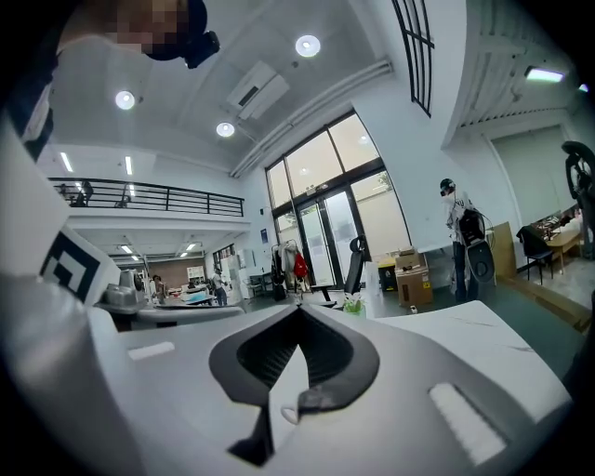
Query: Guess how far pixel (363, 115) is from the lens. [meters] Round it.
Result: 2.41 m
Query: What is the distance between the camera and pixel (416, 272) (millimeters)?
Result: 1575 mm
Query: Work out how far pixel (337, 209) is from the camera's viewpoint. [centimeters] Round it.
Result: 320 cm
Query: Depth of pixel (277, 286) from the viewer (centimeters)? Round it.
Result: 353 cm
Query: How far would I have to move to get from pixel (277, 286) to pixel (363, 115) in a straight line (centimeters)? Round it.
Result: 464 cm
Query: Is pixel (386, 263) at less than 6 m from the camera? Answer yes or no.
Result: yes
